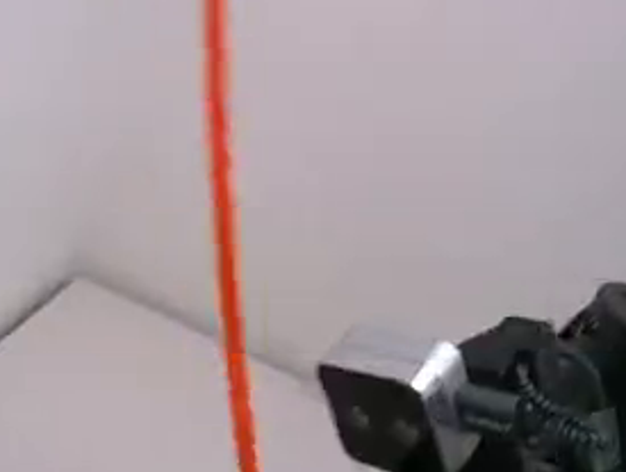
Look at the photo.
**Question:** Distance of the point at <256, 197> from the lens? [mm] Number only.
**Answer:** 1023

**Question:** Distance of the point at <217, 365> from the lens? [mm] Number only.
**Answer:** 1036

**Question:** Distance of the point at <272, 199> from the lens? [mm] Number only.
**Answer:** 1020

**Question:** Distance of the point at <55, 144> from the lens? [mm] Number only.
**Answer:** 877

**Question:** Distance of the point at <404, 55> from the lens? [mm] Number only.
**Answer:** 932

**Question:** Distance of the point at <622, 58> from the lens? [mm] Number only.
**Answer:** 887

